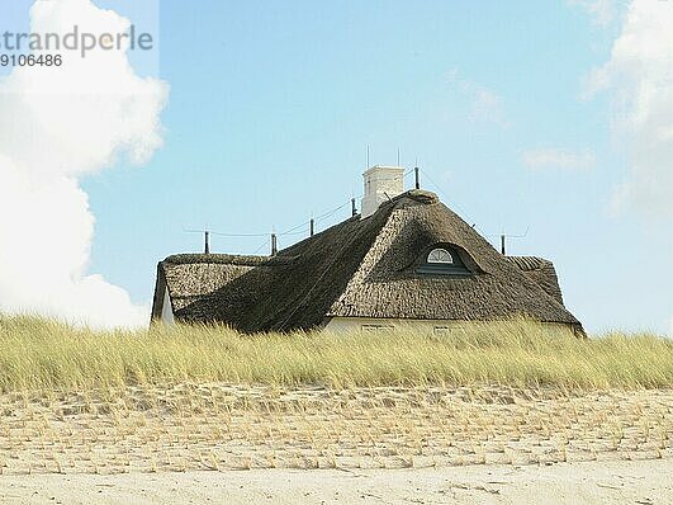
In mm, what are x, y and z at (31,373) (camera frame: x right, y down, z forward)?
(-3989, 1581, 14848)

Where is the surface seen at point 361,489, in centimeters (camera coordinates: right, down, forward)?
(23, 213, 1019)

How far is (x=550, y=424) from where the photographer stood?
13481 millimetres

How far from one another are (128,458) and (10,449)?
128cm

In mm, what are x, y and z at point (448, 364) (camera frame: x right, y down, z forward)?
(1582, 1591, 16062)

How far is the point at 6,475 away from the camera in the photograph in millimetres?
10494

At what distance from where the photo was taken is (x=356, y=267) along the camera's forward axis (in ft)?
90.2

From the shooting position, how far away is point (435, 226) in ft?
95.5

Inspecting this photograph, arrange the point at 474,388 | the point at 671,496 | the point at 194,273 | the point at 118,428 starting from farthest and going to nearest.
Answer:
the point at 194,273 > the point at 474,388 > the point at 118,428 > the point at 671,496

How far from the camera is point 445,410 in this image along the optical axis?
1408 centimetres

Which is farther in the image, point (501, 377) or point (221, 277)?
point (221, 277)

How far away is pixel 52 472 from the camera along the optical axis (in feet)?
35.0

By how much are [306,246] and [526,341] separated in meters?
16.7

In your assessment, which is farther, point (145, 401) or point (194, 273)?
point (194, 273)

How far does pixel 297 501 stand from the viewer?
9832 mm

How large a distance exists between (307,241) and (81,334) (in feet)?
64.6

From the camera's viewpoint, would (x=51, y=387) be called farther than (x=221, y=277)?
No

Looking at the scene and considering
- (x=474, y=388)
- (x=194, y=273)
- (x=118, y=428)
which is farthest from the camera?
(x=194, y=273)

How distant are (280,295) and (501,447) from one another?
796 inches

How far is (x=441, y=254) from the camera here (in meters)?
28.4

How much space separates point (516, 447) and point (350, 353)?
4.85 metres

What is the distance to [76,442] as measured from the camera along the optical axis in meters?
12.2

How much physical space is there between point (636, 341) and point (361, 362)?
7649 millimetres
